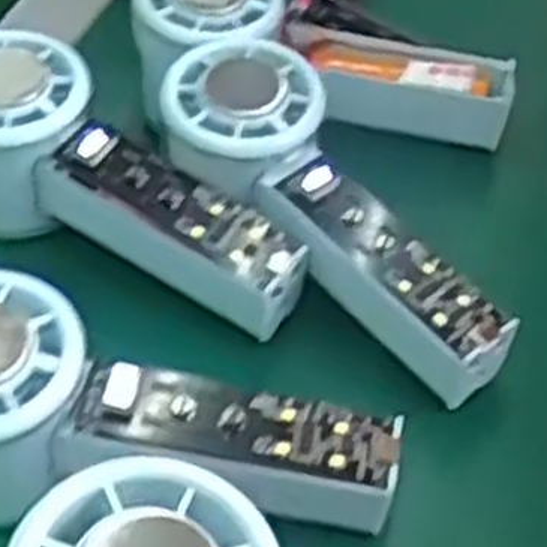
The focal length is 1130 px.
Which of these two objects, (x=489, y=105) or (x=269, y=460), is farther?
(x=489, y=105)

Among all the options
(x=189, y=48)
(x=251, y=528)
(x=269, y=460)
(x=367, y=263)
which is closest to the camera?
(x=251, y=528)

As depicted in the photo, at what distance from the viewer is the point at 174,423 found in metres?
0.33

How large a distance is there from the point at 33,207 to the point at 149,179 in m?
0.05

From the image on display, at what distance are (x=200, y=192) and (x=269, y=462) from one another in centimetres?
10.7

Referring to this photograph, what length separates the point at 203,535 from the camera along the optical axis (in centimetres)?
24.3

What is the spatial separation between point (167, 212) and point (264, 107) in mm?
50

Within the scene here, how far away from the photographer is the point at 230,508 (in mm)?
250

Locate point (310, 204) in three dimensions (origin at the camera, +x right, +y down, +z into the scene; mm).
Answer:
(13, -24, 388)

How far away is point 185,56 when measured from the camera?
40.6 cm

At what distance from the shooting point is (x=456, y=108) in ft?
1.45

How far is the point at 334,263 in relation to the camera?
0.39 metres

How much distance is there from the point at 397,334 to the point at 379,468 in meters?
0.06

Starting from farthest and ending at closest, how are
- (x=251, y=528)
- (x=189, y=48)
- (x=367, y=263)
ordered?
(x=189, y=48)
(x=367, y=263)
(x=251, y=528)

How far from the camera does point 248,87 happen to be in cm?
39.8

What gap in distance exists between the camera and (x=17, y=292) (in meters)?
0.34

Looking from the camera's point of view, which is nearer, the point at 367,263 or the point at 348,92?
the point at 367,263

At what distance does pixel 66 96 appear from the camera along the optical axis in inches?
15.94

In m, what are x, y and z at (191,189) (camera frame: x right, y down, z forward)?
(-0.029, -0.029, 0.394)

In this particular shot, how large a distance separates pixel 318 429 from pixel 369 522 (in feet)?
0.10

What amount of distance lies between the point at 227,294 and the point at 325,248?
3.8cm

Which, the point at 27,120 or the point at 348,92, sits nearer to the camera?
the point at 27,120

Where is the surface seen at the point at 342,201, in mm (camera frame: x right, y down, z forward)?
(24, -25, 394)
